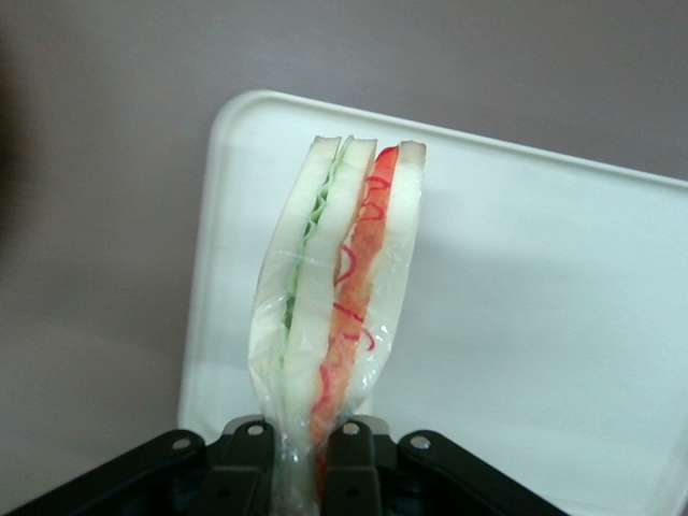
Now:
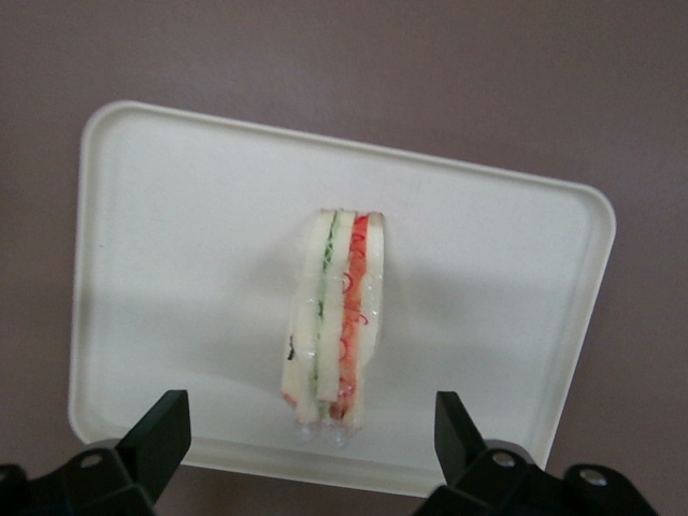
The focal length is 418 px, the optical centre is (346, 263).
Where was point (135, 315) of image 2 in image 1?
hidden
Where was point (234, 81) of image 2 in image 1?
[386, 71]
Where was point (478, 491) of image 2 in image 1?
on the gripper
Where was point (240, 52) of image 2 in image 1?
[395, 38]
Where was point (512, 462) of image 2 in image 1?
on the gripper
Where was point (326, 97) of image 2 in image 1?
[488, 93]
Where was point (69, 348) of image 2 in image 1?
[182, 354]
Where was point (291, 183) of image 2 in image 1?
[439, 188]
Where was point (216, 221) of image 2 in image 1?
hidden
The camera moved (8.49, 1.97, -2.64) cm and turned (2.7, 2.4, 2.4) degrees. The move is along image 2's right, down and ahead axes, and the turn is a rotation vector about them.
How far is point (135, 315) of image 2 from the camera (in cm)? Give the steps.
In image 1: hidden, so can't triangulate
Estimated depth ~ 31.3 cm
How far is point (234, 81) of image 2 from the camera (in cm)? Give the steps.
In image 1: (386, 71)
Lens distortion: small
Without the rotation = (386, 71) rotated by (-2.7, -2.4, -2.4) degrees = (360, 94)
Shift in x = 360 - 234 = 126 px
Pixels from centre = 360 - 346 = 14 px
Depth = (focal length * move right - pixels from centre * move ahead) / shift = (418 * 8.49 - 14 * (-2.64)) / 126 = (3548.82 - (-36.96)) / 126 = 3585.78 / 126 = 28.5 cm
